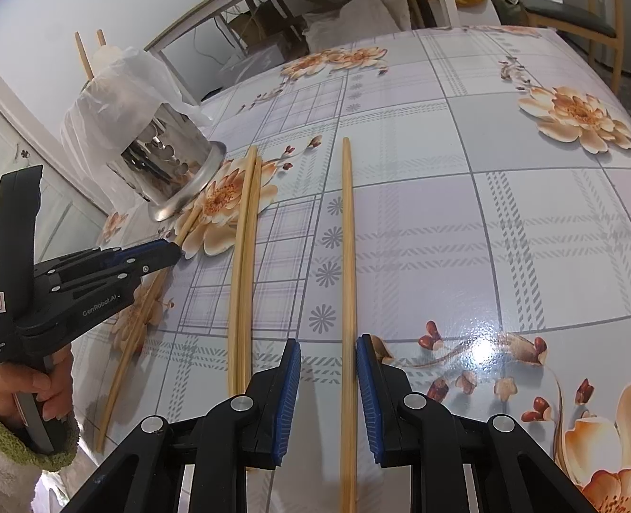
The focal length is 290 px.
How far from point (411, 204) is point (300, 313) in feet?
0.285

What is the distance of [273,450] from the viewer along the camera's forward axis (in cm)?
6.1

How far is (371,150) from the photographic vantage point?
198mm

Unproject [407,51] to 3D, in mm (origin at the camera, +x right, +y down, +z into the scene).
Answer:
(108, -255, 280)

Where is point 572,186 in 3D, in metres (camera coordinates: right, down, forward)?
(0.148, -0.045, 0.117)

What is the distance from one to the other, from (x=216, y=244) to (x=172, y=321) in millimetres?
67

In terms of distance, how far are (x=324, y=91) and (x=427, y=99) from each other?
126 mm

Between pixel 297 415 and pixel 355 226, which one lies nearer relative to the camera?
pixel 297 415

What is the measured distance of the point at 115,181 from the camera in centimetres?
23.1

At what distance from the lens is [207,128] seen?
1.247 feet

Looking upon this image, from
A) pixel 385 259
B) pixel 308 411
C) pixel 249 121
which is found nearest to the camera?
pixel 308 411

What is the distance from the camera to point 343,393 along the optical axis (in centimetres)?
11.7

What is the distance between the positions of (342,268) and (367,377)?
0.074 meters

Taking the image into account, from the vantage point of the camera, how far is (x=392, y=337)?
122 millimetres

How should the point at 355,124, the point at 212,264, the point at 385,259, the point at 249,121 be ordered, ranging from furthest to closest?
the point at 249,121, the point at 355,124, the point at 212,264, the point at 385,259

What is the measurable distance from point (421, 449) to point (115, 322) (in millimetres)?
281

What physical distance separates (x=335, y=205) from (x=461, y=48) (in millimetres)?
276

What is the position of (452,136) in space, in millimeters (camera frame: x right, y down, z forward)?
(94, -85, 175)

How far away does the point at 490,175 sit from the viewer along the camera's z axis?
0.478 ft

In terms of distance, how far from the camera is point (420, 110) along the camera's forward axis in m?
0.204

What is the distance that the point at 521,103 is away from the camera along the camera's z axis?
0.544 ft

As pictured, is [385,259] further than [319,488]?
Yes
